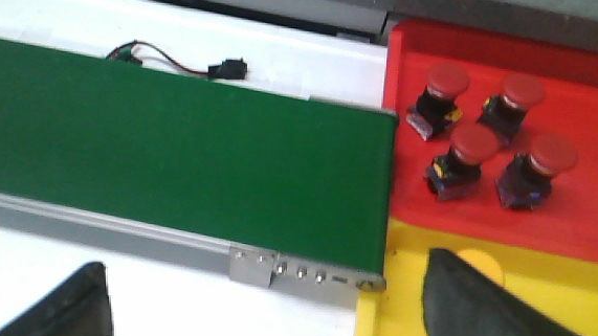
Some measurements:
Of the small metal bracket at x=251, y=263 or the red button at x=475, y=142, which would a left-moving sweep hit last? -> The small metal bracket.
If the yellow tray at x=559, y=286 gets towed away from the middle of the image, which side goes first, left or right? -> Right.
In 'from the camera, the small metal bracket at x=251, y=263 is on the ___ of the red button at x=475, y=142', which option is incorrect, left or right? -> Right.
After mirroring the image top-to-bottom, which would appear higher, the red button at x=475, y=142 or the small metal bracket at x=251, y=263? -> The small metal bracket.
